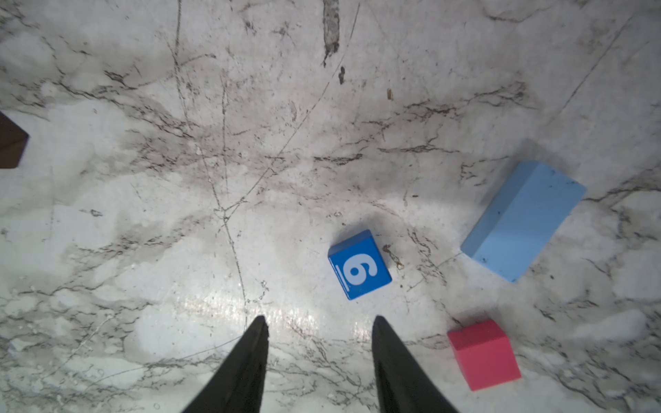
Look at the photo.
1. Measuring distance in pixels from the image's bottom edge, which of the pink cube @ (483,353) or the blue cube @ (359,269) is closer?
the pink cube
2. To get farther from the pink cube @ (483,353), which way should the gripper slide sideways in the camera's view, right or left?
left
3. A hand reaching in from which edge of the photo is more likely to knock the pink cube @ (483,353), right or left?
right
4. In pixel coordinates with the origin at the top-left and y increasing downward, which has the smaller y value: the pink cube @ (483,353) or the blue cube @ (359,269)?
the blue cube
